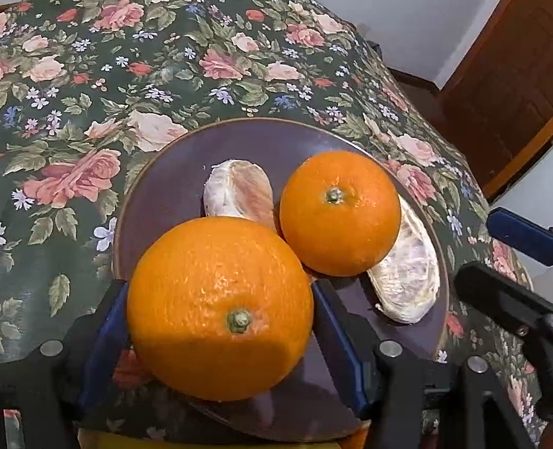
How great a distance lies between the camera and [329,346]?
0.308 ft

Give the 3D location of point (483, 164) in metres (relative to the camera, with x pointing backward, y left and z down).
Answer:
(-1.715, -1.347, -0.346)

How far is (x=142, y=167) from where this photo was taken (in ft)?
0.572

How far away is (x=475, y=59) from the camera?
5.289ft

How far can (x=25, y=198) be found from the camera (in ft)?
0.443

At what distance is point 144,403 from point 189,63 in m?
0.297

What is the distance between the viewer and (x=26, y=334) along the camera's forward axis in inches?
3.99

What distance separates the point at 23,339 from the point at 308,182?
15.1 centimetres

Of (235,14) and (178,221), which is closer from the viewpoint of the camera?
(178,221)

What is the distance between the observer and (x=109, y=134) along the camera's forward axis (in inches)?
7.67

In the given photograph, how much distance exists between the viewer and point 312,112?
11.15 inches

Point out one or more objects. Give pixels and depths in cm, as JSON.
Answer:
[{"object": "big orange", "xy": [220, 309], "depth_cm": 8.6}]

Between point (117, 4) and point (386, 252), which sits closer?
point (386, 252)

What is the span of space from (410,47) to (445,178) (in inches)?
73.44

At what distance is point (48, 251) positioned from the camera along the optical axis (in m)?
0.124

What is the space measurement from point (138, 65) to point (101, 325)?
0.902 ft

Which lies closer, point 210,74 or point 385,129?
point 210,74

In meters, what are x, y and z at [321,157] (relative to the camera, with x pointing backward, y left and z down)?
(-0.158, -0.023, -0.033)
